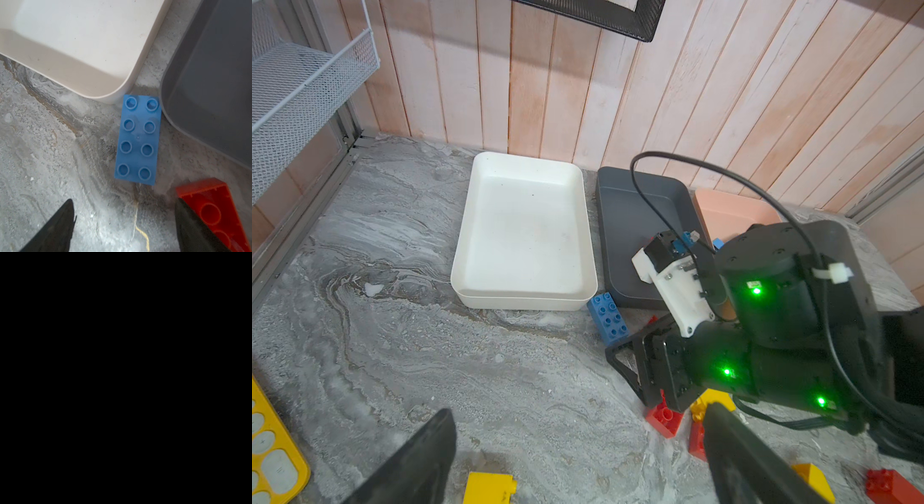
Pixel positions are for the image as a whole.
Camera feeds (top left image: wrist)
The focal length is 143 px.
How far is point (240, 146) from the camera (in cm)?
11.1
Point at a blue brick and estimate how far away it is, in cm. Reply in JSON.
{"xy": [138, 138], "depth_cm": 11.0}
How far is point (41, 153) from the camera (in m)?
0.147
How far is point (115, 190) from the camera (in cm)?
12.8
